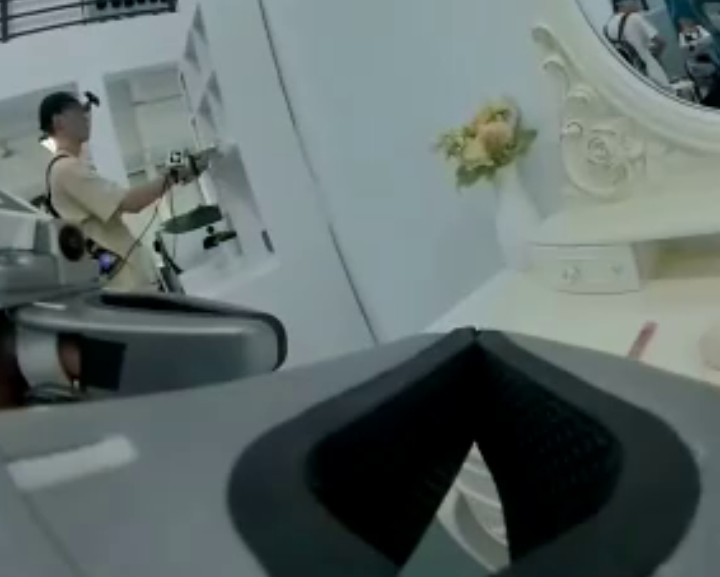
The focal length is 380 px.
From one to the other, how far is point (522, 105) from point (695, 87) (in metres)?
0.312

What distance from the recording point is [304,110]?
4.529 feet

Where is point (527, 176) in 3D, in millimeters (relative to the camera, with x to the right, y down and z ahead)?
(320, -204, 671)

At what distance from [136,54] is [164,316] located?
149.34 inches

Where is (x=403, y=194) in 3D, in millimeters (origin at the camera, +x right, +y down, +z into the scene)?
(116, -260, 1070)

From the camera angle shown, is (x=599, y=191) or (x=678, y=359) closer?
(x=678, y=359)

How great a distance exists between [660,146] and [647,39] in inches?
6.44

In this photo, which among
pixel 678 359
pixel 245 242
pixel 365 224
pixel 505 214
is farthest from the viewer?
pixel 245 242

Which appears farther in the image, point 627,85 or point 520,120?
point 520,120

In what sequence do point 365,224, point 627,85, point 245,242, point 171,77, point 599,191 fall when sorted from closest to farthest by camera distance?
point 627,85, point 599,191, point 365,224, point 245,242, point 171,77

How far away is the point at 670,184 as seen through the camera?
0.426m

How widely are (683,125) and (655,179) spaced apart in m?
0.101

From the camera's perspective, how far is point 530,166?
2.156 ft

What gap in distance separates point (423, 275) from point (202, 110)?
1.389 m

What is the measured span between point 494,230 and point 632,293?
1.320ft

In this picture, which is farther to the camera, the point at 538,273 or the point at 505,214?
the point at 505,214

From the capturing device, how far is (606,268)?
1.509 ft

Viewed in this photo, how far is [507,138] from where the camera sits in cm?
57.2

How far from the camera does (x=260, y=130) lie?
57.60 inches

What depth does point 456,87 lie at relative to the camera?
704 millimetres

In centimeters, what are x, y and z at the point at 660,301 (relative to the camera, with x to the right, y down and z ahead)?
(36.8, 4.3, 40.5)

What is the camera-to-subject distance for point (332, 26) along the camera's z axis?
0.978 meters

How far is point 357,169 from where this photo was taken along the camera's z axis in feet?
4.041
